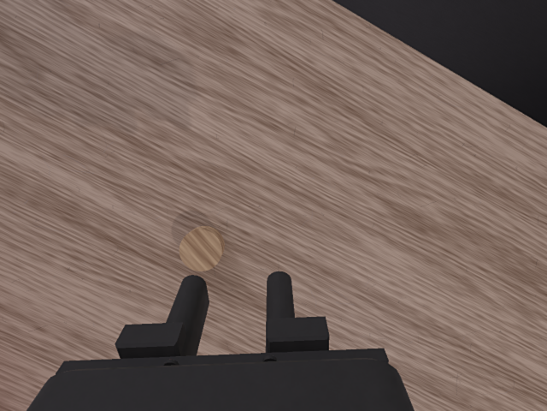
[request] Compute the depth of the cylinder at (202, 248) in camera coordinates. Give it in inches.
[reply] 11.2 in
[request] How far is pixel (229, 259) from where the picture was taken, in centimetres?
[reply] 30.8 cm
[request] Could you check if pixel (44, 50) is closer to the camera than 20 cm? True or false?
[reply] False
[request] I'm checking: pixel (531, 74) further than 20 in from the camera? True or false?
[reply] True
